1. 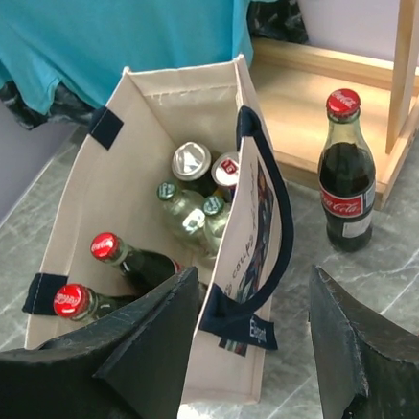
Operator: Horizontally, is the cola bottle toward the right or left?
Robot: Right
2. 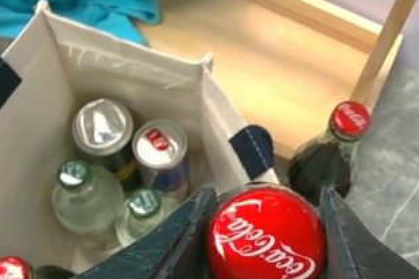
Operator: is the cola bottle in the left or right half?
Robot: Right
